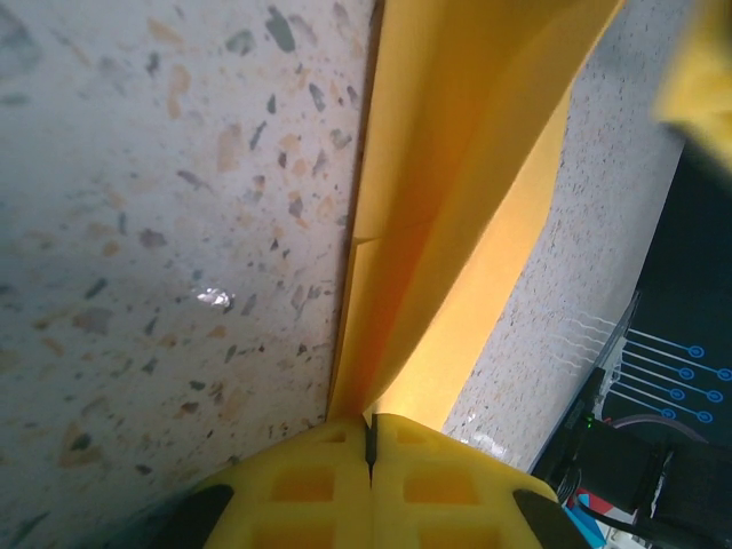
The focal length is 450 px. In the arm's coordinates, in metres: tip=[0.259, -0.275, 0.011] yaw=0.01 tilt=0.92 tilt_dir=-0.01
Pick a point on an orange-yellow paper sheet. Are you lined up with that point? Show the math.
Orange-yellow paper sheet: pixel (480, 172)
Where the gripper would land, going straight down: (356, 427)
Error right in the image ≈ 0.034 m
Error up in the image ≈ 0.049 m
Image right, in the arm's axes = (cos(yaw), sin(yaw)) = (cos(0.01), sin(0.01)) = (1.000, 0.010)
Image up, in the arm's axes = (-sin(yaw), cos(yaw)) = (-0.010, 1.000)
Move = error right × image right + error up × image up = 0.034 × (1.000, 0.010) + 0.049 × (-0.010, 1.000) = (0.034, 0.049) m
Goal = tip + move = (0.259, -0.275) + (0.034, 0.049) = (0.293, -0.226) m
Length of the move = √(0.034² + 0.049²) = 0.060 m
Lined up (within 0.02 m)? 0.060 ≥ 0.02, so no
